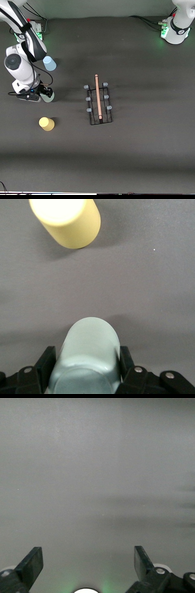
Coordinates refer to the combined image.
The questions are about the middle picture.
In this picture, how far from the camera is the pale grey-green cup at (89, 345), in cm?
~14.3 cm
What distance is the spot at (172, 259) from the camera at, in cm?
~24.3 cm
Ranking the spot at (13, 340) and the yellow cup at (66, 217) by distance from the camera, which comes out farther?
The spot at (13, 340)
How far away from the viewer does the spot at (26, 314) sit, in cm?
~26.2 cm
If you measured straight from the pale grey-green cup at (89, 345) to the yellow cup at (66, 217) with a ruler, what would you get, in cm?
~12.2 cm
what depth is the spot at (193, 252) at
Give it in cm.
~24.1 cm
